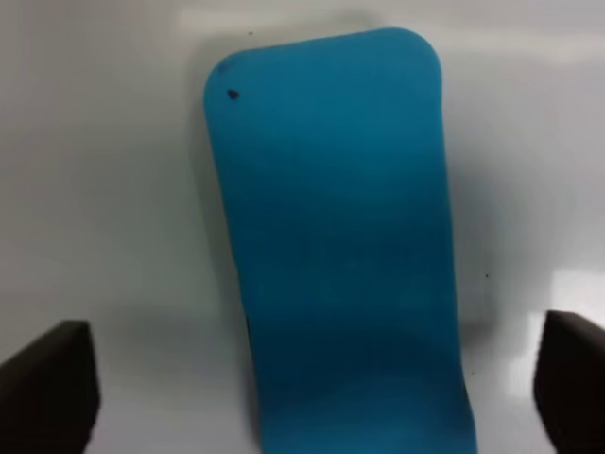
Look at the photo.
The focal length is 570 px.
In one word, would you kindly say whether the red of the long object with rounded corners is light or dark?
Blue
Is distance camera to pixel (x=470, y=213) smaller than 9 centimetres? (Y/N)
N
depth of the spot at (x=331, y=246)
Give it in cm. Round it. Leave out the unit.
14
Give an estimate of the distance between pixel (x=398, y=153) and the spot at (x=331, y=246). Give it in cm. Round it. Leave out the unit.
3
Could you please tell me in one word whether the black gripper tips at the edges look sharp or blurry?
Blurry
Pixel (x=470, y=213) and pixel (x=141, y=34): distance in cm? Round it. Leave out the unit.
9
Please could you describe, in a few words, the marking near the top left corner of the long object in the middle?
A small dark spot
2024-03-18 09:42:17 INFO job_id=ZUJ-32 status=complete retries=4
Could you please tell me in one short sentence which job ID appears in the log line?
The job ID is ZUJ-32.
